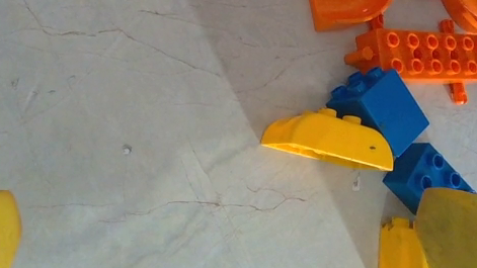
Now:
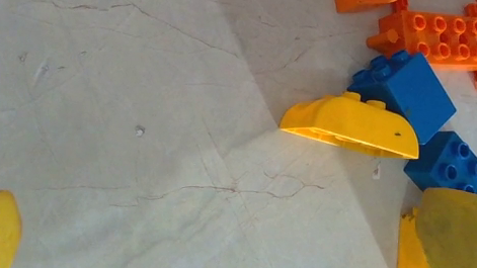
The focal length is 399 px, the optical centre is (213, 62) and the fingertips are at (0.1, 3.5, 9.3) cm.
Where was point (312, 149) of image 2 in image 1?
[293, 163]
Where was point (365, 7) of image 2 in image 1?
[341, 26]
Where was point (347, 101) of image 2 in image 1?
[324, 117]
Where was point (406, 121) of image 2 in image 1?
[380, 135]
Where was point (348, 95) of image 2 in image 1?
[324, 112]
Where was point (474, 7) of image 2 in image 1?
[448, 23]
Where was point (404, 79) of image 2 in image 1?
[378, 94]
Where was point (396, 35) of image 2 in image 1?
[371, 52]
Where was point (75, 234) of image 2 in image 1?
[65, 250]
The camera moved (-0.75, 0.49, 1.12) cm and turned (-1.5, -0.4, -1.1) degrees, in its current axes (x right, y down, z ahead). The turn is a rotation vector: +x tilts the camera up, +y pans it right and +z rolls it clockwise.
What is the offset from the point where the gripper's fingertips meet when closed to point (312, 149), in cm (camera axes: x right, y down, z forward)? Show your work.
Match in image 1: (293, 163)
Lens distortion: small
Corrected for the turn = (293, 163) rotated by (1.5, 0.4, 1.1) degrees = (294, 154)
Shift in x = 294 - 312 = -18 px
Pixels from centre = 294 - 213 = 81 px
Depth = (focal length * move right - pixels from centre * move ahead) / shift = (399 * (-0.75) - 81 * 1.12) / (-18) = (-299.25 - 90.72) / (-18) = -389.97 / (-18) = 21.7 cm
Right of the camera = (x - centre x) * depth / focal length = (312 - 213) * 21.7 / 399 = 5.4 cm
Down from the camera = (y - centre y) * depth / focal length = (149 - 62) * 21.7 / 399 = 4.7 cm
Offset = (right, down, depth) - fingertips = (5.4, 4.7, 21.7) - (0.1, 3.5, 9.3) = (5.3, 1.2, 12.4) cm
Between the fingers? no
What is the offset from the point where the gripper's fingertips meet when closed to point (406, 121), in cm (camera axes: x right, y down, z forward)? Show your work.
Match in image 1: (380, 135)
Lens distortion: small
Corrected for the turn = (380, 135) rotated by (1.5, 0.4, 1.1) degrees = (381, 128)
Shift in x = 381 - 406 = -25 px
Pixels from centre = 381 - 213 = 168 px
Depth = (focal length * move right - pixels from centre * move ahead) / shift = (399 * (-0.75) - 168 * 1.12) / (-25) = (-299.25 - 188.16) / (-25) = -487.41 / (-25) = 19.5 cm
Right of the camera = (x - centre x) * depth / focal length = (406 - 213) * 19.5 / 399 = 9.4 cm
Down from the camera = (y - centre y) * depth / focal length = (121 - 62) * 19.5 / 399 = 2.9 cm
Offset = (right, down, depth) - fingertips = (9.4, 2.9, 19.5) - (0.1, 3.5, 9.3) = (9.3, -0.6, 10.2) cm
Between the fingers? no
